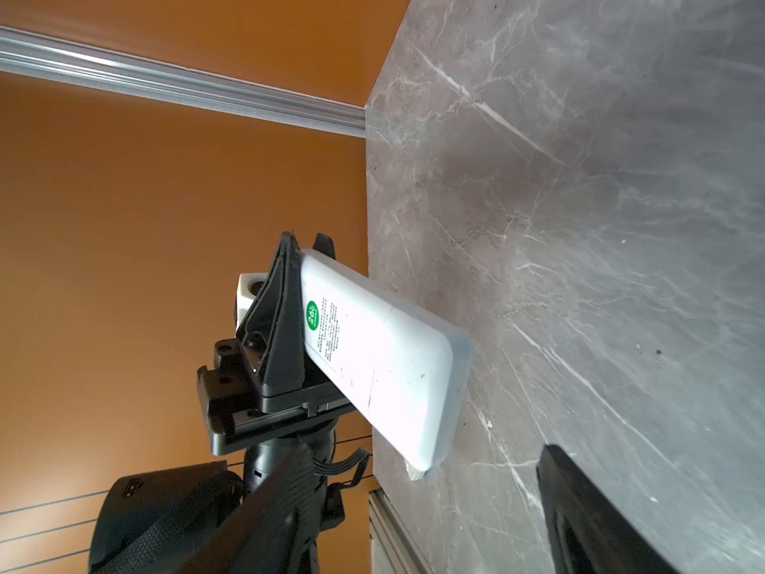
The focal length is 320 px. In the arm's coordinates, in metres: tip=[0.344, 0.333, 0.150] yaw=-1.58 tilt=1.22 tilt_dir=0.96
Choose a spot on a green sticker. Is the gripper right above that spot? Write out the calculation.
Green sticker: at (312, 305)
Where the gripper would land: (680, 405)
Offset right in the image ≈ -0.093 m
Offset up in the image ≈ 0.043 m
Image right, in the arm's axes = (cos(yaw), sin(yaw)) = (cos(-1.58), sin(-1.58)) = (-0.009, -1.000)
Image up, in the arm's axes = (-sin(yaw), cos(yaw)) = (1.000, -0.009)
Move = offset right * image right + offset up * image up = -0.093 * (-0.009, -1.000) + 0.043 * (1.000, -0.009) = (0.044, 0.093) m
Target = tip + move = (0.344, 0.333) + (0.044, 0.093) = (0.388, 0.426) m
Length of the move = sqrt(0.044^2 + 0.093^2) = 0.103 m
Lined up (within 0.02 m)? 0.103 >= 0.02, so no
